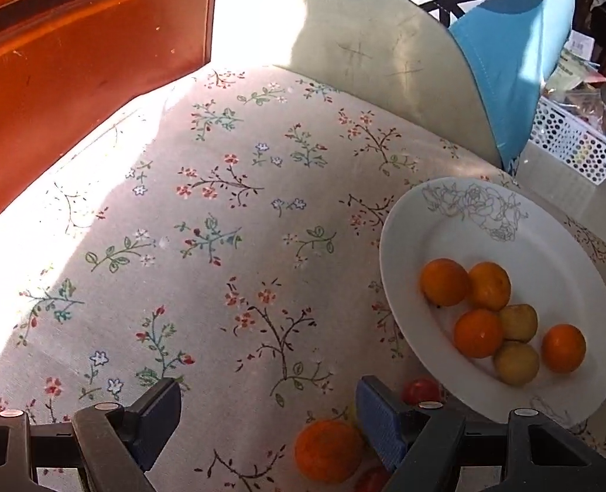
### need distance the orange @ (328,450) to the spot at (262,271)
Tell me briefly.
The estimated distance from the spot at (262,271) to the orange @ (328,450) is 4.7 inches.

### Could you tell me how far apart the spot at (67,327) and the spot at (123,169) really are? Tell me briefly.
The straight-line distance between the spot at (67,327) and the spot at (123,169) is 5.2 inches.

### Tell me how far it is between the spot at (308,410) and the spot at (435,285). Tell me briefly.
Straight-line distance, the spot at (308,410) to the spot at (435,285): 4.1 inches.

